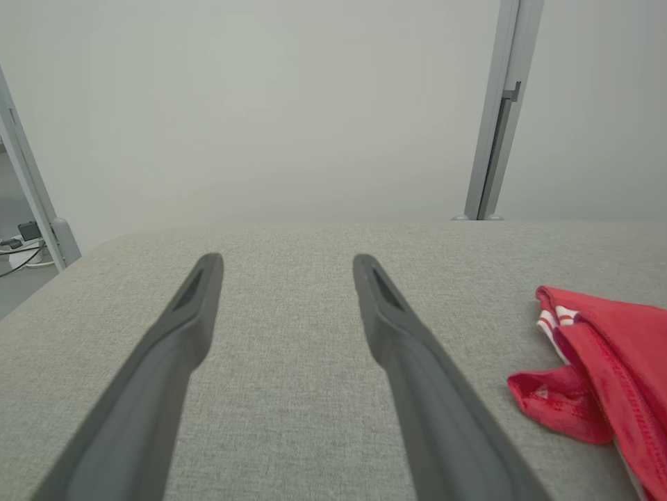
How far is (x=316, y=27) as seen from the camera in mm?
592

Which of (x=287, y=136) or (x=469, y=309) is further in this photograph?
(x=287, y=136)

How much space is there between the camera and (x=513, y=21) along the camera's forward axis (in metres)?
0.586

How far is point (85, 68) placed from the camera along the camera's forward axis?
627mm

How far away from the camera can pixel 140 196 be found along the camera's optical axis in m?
0.774

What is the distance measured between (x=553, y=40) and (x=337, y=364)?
682 mm

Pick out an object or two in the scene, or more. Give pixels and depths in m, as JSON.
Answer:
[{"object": "garment", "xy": [652, 376], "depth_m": 0.193}]

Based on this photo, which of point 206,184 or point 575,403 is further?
point 206,184

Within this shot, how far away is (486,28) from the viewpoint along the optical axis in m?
0.591

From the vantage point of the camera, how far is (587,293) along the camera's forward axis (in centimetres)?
30.7

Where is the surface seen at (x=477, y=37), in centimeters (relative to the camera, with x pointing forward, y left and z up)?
(59.9, -25.1, 37.1)

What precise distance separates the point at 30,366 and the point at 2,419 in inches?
1.96

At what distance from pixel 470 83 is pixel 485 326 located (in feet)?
1.745

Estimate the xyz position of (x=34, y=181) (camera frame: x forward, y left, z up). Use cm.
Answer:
(77.3, 76.2, 17.4)

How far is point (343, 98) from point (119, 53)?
1.494 feet

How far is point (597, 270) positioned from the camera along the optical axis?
0.340 m

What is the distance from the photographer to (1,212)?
1400mm

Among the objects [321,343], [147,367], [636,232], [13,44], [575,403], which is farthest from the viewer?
[13,44]
